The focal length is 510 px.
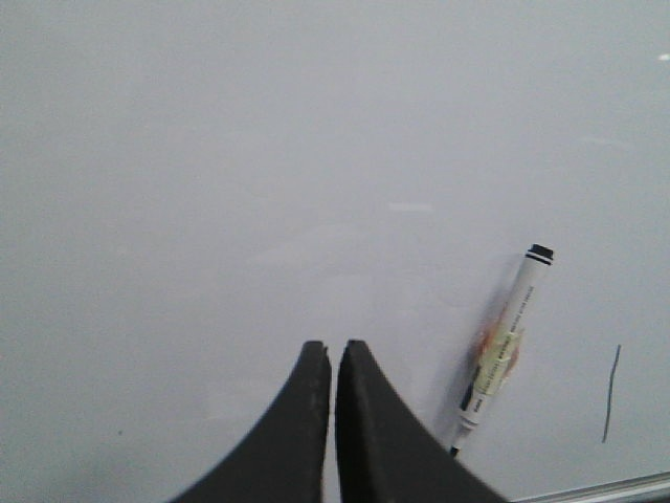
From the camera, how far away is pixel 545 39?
306 millimetres

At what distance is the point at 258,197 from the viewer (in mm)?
275

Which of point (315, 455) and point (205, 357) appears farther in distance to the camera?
point (205, 357)

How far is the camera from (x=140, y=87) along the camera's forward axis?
0.828 feet

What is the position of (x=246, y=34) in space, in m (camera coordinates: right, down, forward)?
(-0.045, -0.099, 0.262)

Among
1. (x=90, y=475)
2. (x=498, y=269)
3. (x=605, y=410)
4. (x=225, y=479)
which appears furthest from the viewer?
(x=605, y=410)

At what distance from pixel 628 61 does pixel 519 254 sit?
13.8 centimetres

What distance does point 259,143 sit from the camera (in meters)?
0.271

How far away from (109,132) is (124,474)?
0.592 ft

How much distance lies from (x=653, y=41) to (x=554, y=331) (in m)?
0.195

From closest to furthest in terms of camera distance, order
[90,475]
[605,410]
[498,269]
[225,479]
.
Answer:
[225,479], [90,475], [498,269], [605,410]

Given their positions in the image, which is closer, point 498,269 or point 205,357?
point 205,357

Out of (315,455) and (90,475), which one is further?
(90,475)

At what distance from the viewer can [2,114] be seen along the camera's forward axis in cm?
23.9

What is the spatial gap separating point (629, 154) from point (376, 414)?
12.71 inches

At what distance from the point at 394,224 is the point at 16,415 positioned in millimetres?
220

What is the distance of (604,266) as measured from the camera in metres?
0.344

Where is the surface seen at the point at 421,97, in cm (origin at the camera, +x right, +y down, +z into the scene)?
(4.8, -7.5, 29.2)

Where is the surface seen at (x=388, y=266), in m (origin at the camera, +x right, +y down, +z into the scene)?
(0.031, 0.021, 0.302)

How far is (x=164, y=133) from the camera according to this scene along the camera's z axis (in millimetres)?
259

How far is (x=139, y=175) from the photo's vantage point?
0.848 ft

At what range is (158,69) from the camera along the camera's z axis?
0.253 meters

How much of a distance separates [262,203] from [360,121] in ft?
0.232
